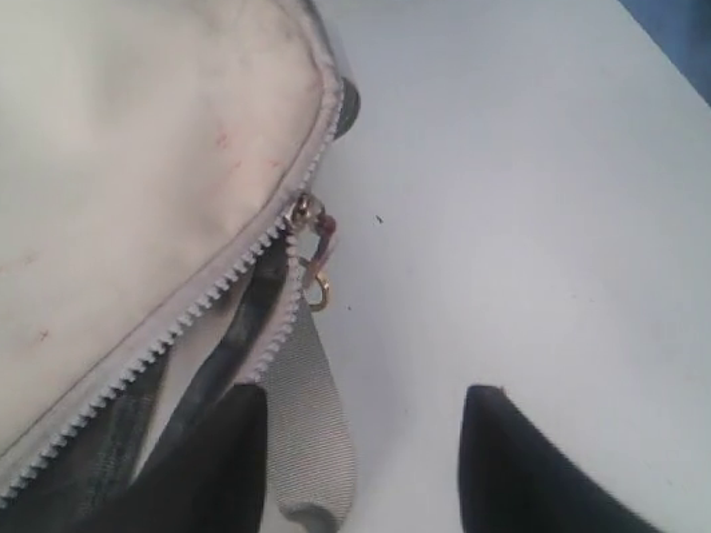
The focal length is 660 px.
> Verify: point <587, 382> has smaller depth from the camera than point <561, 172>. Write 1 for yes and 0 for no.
1
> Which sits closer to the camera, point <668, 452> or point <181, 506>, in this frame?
Point <181, 506>.
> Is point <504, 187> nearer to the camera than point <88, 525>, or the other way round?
Point <88, 525>.
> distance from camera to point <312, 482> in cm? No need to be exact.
~25 cm.
